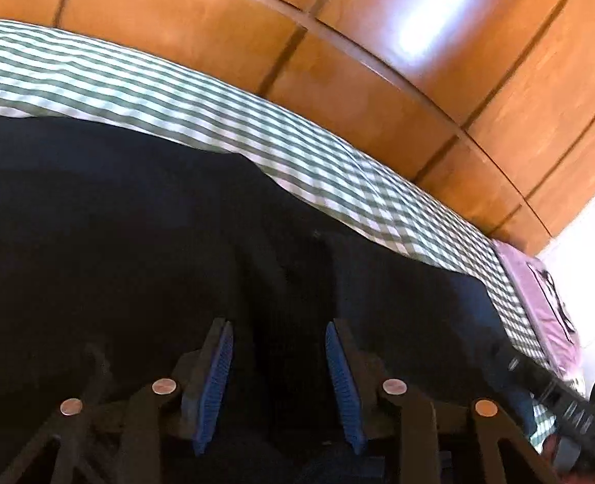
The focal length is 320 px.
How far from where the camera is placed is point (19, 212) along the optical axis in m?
0.122

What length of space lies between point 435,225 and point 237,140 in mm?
356

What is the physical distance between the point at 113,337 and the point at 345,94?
20.32 inches

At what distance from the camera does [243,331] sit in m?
0.163

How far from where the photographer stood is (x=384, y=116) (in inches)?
21.47

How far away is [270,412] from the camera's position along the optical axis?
14.3cm

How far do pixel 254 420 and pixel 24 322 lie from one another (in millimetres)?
116

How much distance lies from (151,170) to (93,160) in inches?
1.68

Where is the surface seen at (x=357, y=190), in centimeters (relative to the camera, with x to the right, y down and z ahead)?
(7.6, -6.5, 39.1)

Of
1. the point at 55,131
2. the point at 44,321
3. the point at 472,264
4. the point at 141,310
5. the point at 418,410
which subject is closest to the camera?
the point at 418,410

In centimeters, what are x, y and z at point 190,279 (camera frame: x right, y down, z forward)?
(-5.8, 2.0, 16.3)

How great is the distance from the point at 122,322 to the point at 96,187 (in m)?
0.090

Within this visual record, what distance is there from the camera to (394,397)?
0.072m

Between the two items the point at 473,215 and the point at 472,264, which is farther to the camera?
the point at 473,215

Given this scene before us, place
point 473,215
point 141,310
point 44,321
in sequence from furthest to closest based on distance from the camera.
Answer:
point 473,215 > point 141,310 > point 44,321

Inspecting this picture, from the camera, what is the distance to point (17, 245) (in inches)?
4.42

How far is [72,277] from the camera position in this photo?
0.407 ft

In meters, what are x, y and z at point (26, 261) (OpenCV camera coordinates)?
(-0.131, 0.010, 0.111)

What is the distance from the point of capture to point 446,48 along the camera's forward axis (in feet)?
1.464

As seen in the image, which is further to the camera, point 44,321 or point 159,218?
point 159,218

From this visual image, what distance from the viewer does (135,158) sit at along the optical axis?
19.4cm

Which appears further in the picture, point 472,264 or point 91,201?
point 472,264

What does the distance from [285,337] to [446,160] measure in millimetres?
621
